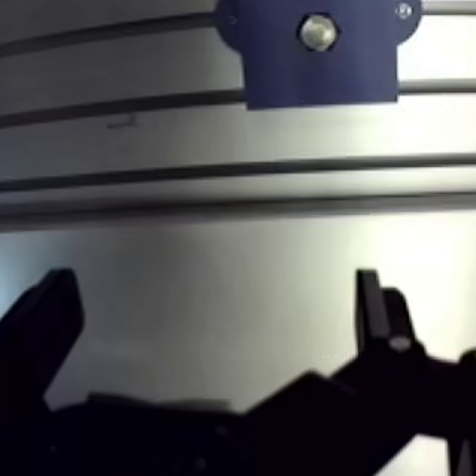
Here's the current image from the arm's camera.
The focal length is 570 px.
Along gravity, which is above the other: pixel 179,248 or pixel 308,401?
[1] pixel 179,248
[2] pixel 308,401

[2]

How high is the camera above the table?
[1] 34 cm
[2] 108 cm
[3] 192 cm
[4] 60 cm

[1]

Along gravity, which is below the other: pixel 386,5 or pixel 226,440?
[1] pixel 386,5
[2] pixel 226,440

[1]

